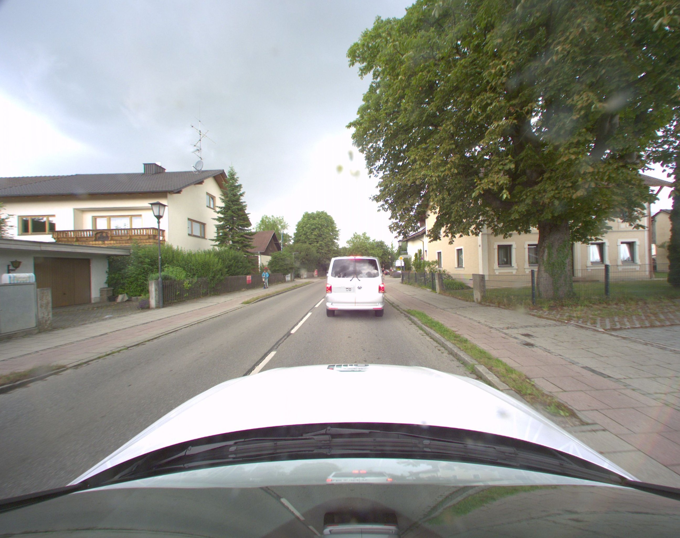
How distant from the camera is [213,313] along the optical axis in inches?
368

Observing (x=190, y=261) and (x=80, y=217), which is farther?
(x=80, y=217)

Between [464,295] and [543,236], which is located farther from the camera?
[464,295]

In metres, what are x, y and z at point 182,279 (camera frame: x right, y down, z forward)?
(-7.64, 0.53, 12.01)

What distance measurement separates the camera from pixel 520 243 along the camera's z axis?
1604cm

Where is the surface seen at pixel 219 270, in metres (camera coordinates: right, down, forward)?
(-7.15, 0.17, 14.52)

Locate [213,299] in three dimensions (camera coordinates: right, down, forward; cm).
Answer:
(-680, 161, 1321)

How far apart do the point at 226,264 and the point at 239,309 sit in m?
8.91

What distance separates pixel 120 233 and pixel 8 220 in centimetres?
532

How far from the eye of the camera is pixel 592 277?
1615 cm

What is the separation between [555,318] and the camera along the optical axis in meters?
6.21

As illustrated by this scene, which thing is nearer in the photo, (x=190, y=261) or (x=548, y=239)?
(x=548, y=239)

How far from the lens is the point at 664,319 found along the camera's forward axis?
17.5 ft

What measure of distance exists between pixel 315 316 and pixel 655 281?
61.4ft

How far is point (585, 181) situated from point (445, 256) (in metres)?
16.1

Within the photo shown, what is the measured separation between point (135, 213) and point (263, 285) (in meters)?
10.3

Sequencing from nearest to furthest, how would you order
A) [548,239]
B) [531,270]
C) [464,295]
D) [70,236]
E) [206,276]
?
[531,270]
[548,239]
[464,295]
[206,276]
[70,236]

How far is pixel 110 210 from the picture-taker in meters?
17.9

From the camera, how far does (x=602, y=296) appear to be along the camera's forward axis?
303 inches

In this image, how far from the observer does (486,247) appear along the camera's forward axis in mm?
15940

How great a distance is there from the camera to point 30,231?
19.4 m

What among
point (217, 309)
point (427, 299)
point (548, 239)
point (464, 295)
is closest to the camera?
point (548, 239)

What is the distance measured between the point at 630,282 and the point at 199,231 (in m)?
28.9
